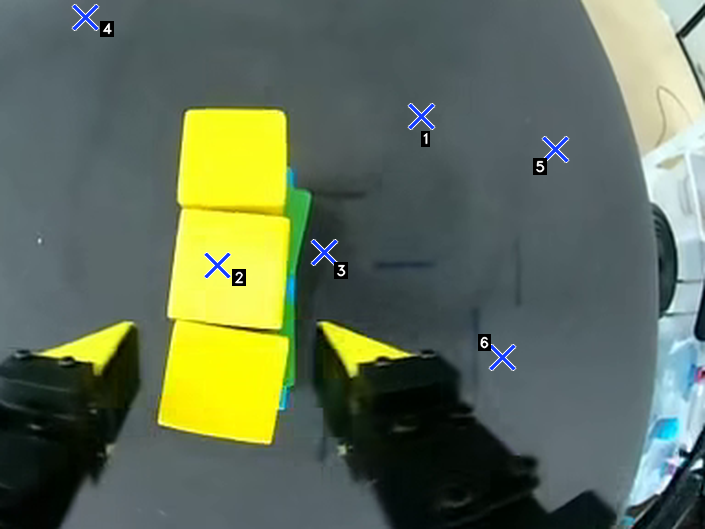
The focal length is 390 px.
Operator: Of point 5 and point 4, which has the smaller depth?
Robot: Point 4 is in front.
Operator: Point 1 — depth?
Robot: Estimated at 0.22 meters.
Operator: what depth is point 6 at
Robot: About 0.21 meters.
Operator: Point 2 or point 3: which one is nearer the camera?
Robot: Point 2 is nearer the lens.
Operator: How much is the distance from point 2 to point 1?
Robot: The distance is about 0.17 meters.
